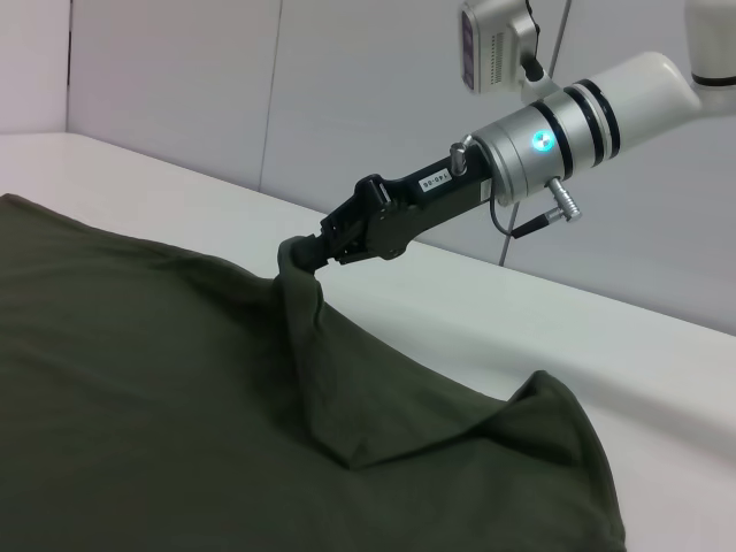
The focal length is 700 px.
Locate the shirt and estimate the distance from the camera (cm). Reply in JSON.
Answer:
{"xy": [137, 392], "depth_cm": 45.9}

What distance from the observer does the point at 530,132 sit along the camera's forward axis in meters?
0.47

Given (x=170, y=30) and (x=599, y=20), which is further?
(x=170, y=30)

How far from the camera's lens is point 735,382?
651mm

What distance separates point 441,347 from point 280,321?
14.4 centimetres

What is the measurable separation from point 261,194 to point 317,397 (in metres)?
0.58

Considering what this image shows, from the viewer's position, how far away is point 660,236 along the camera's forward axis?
79.6 cm

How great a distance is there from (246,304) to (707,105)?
382 millimetres

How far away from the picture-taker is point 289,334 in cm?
55.2

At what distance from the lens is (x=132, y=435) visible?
41.6cm

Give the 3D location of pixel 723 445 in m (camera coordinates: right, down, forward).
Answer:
(0.272, 0.124, 0.531)

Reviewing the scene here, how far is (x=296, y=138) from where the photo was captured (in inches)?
38.75

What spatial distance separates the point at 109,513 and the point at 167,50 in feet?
2.79

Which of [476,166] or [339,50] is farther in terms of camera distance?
[339,50]

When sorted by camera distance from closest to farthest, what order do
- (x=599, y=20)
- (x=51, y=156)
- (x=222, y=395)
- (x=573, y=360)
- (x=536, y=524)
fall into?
(x=536, y=524) → (x=222, y=395) → (x=573, y=360) → (x=599, y=20) → (x=51, y=156)

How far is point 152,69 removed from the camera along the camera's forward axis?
42.04 inches

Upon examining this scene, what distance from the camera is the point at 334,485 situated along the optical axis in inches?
15.74

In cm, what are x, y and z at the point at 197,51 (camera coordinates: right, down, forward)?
(-23.7, -33.4, 102.4)
